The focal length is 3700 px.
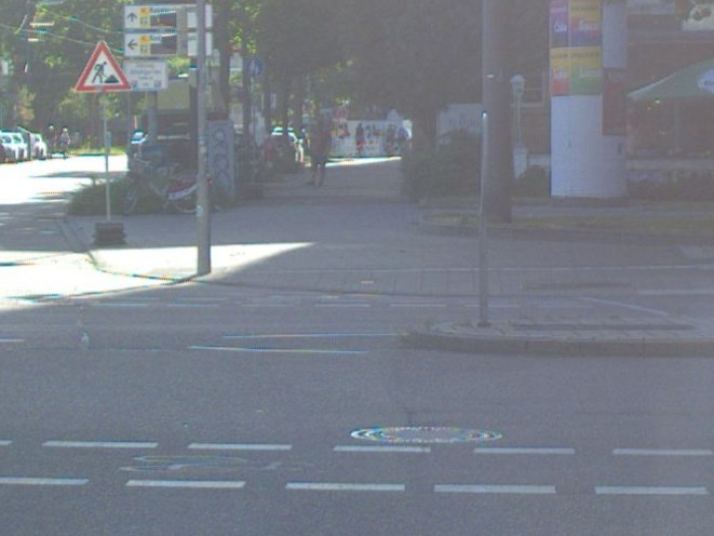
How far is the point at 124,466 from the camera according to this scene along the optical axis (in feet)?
57.2

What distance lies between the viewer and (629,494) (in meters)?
16.4

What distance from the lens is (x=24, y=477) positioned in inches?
663

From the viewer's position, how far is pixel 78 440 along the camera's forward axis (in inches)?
729

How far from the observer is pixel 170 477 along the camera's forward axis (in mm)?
16856

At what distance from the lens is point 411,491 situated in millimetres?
16476

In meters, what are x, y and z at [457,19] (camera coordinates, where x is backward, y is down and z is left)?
(-72.61, -4.84, -1.97)

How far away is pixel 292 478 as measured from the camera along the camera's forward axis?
667 inches

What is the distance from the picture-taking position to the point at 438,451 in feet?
60.0

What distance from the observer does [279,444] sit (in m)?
18.6
